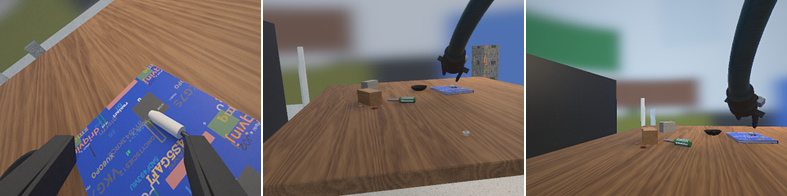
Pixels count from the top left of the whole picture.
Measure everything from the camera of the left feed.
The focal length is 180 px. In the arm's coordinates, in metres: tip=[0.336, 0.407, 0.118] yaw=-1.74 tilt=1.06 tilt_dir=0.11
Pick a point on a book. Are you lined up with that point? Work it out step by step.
Book: pixel (157, 155)
Going straight down, the gripper lands at: (170, 178)
Error right in the image ≈ -0.010 m
Error up in the image ≈ 0.017 m
Image right, in the arm's axes = (cos(yaw), sin(yaw)) = (cos(-1.74), sin(-1.74)) = (-0.168, -0.986)
Image up, in the arm's axes = (-sin(yaw), cos(yaw)) = (0.986, -0.168)
Move = error right · image right + error up · image up = -0.010 · (-0.168, -0.986) + 0.017 · (0.986, -0.168) = (0.018, 0.007) m
Goal = tip + move = (0.336, 0.407) + (0.018, 0.007) = (0.354, 0.414) m
Length of the move = √(0.018² + 0.007²) = 0.019 m
Lined up (within 0.02 m)? 0.019 < 0.02, so yes
